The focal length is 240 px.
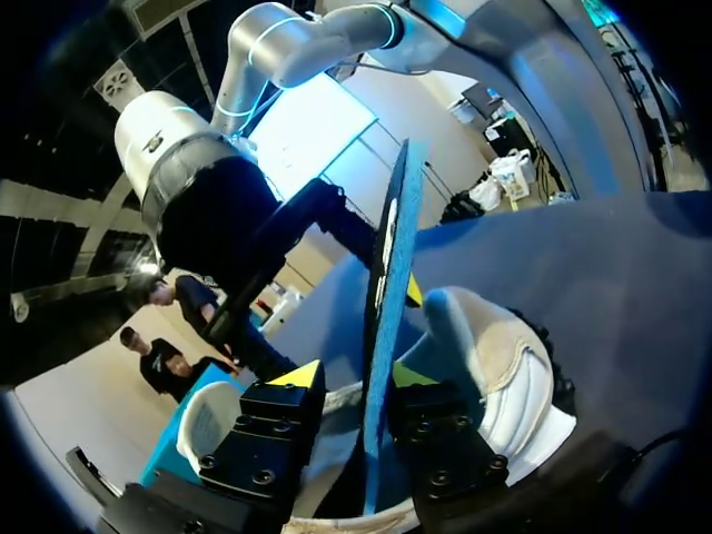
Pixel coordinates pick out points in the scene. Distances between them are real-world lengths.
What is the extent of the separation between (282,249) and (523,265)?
24.0 cm

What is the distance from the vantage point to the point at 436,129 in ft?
6.889

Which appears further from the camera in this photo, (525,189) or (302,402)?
(525,189)

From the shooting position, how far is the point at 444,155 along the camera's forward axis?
2.176m

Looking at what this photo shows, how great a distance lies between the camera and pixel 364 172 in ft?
6.713

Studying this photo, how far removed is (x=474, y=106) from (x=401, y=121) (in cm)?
79.4

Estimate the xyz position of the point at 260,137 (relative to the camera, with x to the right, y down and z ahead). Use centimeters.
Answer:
(-70.1, -101.7, 145.9)

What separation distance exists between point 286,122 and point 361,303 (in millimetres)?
1523

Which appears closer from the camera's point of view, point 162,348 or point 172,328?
point 162,348

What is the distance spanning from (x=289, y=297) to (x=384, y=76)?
2474mm

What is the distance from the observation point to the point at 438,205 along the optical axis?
7.529 feet

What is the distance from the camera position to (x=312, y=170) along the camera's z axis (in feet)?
5.107

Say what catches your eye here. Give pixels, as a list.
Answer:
- insole (382, 313)

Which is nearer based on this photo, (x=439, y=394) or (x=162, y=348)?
(x=439, y=394)

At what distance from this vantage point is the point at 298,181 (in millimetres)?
1613

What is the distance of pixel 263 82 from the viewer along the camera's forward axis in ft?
1.055

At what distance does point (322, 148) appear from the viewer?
146.1cm

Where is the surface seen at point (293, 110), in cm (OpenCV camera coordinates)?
(-42.8, -113.7, 132.9)
